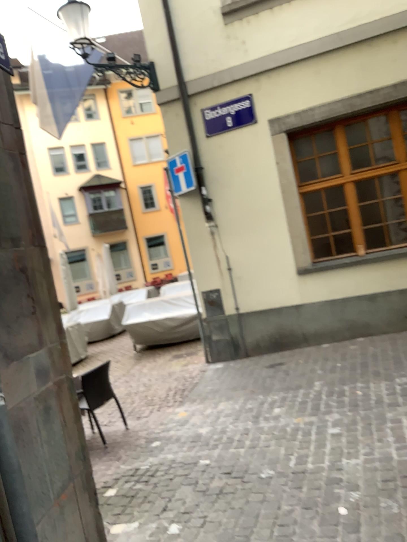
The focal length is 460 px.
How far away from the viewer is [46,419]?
226 centimetres

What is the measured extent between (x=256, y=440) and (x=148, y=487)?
3.15 ft

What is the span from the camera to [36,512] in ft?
6.65

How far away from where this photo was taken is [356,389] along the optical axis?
4441 millimetres

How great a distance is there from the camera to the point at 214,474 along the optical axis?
338cm

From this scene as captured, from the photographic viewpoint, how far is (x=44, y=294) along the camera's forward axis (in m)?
2.45

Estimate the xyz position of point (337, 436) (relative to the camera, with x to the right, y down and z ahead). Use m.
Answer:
(1.03, 1.29, 3.54)

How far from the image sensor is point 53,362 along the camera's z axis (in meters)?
2.39

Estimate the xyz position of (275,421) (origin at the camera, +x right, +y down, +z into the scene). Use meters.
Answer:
(0.65, 1.38, 4.14)

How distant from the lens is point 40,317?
237 cm

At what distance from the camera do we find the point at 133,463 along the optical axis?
13.1ft

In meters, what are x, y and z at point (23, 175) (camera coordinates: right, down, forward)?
(-0.96, -0.50, 2.43)

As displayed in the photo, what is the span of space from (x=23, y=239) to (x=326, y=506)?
2266mm

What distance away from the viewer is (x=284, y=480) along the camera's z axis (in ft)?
10.0
